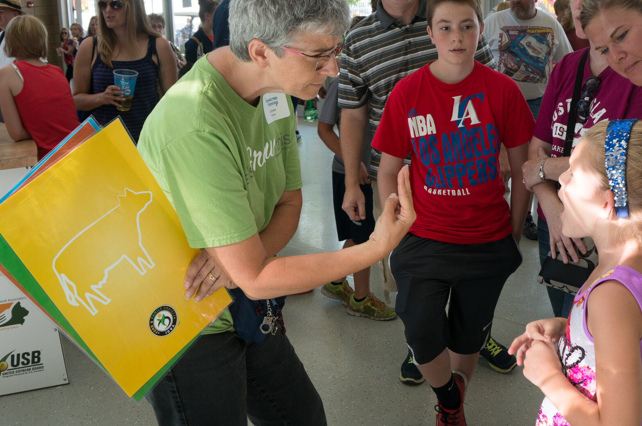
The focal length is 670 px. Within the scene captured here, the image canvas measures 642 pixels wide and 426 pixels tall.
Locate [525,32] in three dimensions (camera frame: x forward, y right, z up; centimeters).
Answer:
(454, 141, 124)

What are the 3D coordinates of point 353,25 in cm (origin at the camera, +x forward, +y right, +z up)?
(366, 18, 101)

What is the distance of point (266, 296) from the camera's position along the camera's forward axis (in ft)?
4.56

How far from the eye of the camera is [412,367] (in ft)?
9.59

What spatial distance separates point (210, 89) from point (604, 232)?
0.84m

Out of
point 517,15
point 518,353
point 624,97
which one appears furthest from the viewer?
point 517,15

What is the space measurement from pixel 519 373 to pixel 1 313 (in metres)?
2.33

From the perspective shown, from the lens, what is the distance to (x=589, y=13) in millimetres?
1628

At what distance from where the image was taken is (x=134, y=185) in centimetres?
138

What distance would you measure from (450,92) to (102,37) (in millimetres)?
2368

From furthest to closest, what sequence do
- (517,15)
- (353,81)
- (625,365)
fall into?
(517,15)
(353,81)
(625,365)

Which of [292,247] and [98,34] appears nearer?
[98,34]

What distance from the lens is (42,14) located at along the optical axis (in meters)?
17.9

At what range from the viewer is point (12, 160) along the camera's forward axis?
9.84ft

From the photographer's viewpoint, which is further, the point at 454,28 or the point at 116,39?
the point at 116,39

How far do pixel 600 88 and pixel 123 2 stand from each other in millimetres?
2673

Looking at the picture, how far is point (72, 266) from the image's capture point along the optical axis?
1279mm

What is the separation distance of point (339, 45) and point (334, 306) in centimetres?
252

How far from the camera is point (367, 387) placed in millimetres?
2903

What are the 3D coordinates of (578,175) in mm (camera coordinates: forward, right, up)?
(1223, 486, 71)

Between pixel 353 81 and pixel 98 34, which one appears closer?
pixel 353 81

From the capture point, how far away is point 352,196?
2.93 m

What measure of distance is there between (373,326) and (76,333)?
2391 mm
